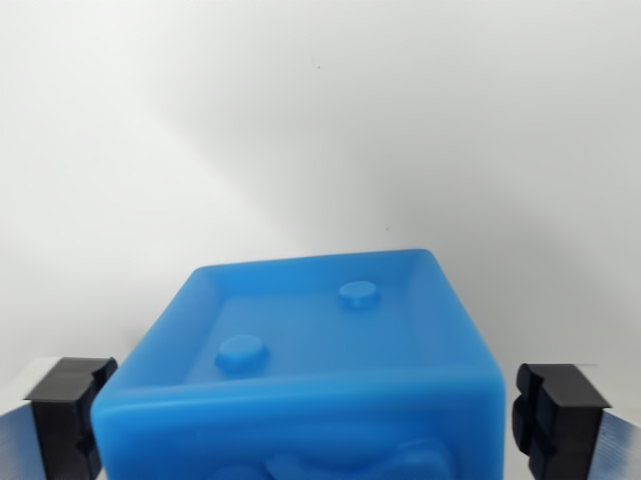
**Question:** Find the depth of the point at x=478, y=289.
**Answer:** Roughly 0.117 m

**Question:** depth from camera for the point at x=361, y=63
**Answer:** Roughly 0.103 m

**Question:** I want to know how far the point at x=564, y=275 is from the camera.
**Answer:** Roughly 0.116 m

**Question:** Find the real distance, not the image one, between the point at x=371, y=173 and the point at x=624, y=95.
**Answer:** Roughly 0.054 m

**Question:** How far is the point at x=478, y=289 from the point at x=564, y=275?
**Answer:** Roughly 0.019 m

**Question:** I want to know how far the point at x=224, y=142 is from the camera.
**Answer:** Roughly 0.108 m

